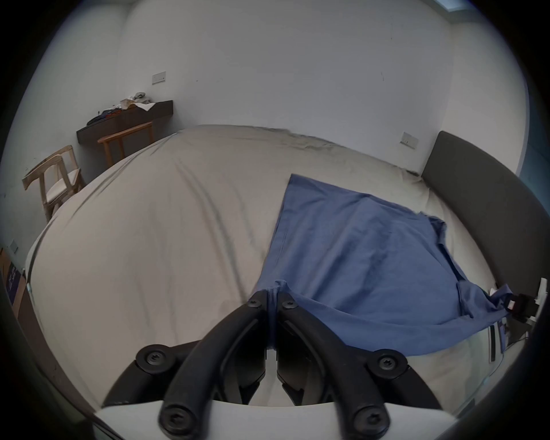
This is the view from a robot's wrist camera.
the spot at pixel 272,322 range from camera (centimeters): 8.3
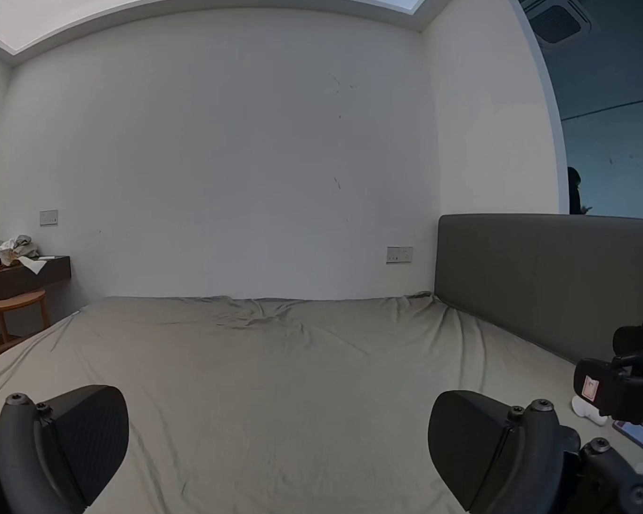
the spot at pixel 156,350 range from camera (centimeters): 73.5
